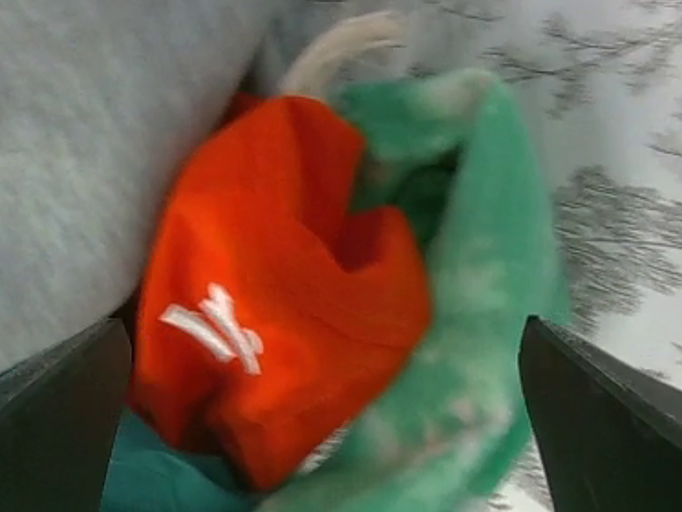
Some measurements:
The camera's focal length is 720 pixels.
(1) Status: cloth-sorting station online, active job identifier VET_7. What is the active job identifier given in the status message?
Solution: The active job identifier is VET_7.
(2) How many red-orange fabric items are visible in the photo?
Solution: There is one red-orange fabric item visible.
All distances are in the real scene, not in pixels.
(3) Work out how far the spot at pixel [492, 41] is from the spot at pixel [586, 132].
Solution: It's about 0.045 m.
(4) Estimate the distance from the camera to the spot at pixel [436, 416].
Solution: About 0.200 m from the camera.
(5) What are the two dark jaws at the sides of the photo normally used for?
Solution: Grasping and holding objects.
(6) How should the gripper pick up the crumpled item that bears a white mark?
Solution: Pinch a raised fold gently.
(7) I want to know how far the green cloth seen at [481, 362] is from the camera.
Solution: Maybe 0.196 m.
